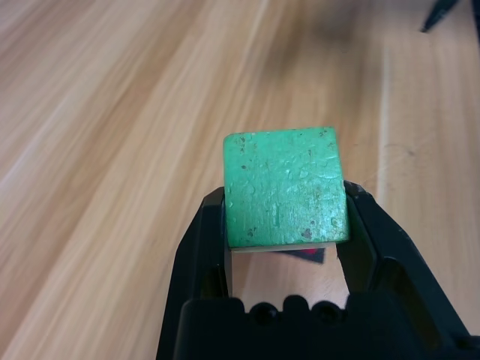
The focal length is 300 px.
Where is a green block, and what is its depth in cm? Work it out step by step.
Position in the image: (285, 187)
Edges: (224, 197), (344, 188)
Span in the image = √((344 - 224)² + (197 - 188)²) = 120 px
Actual span ≈ 4.1 cm
Distance = focal length · actual span / span in the image = 300 · 4.1 / 120 = 10.2 cm
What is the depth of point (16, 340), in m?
0.19
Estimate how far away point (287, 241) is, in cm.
9.7
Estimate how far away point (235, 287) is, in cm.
19.8
